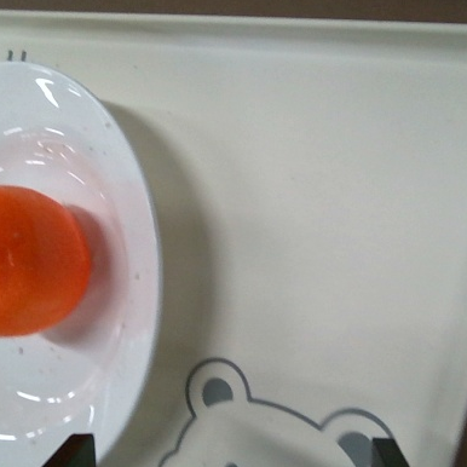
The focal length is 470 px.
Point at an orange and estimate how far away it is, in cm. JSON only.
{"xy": [5, 257], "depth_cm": 20.6}
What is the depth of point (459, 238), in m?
0.182
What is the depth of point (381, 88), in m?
0.196
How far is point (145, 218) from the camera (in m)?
0.215
